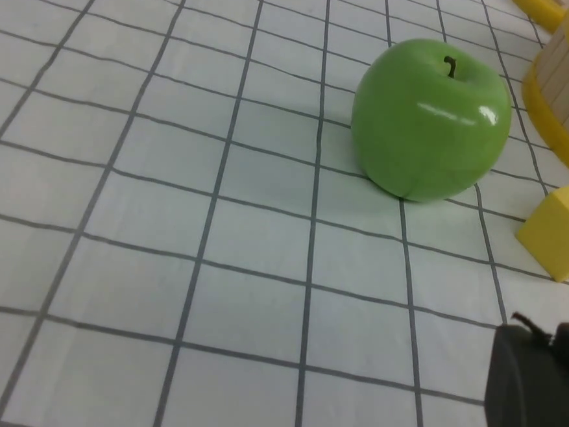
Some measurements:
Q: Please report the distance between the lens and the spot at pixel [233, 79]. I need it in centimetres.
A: 33.9
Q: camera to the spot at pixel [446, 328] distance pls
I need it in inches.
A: 10.0
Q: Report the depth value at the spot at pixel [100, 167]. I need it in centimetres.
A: 26.6
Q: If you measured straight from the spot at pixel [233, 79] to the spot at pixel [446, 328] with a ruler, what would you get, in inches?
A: 7.2
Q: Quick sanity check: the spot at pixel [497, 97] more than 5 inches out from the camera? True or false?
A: true
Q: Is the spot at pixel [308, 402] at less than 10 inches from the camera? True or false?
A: true
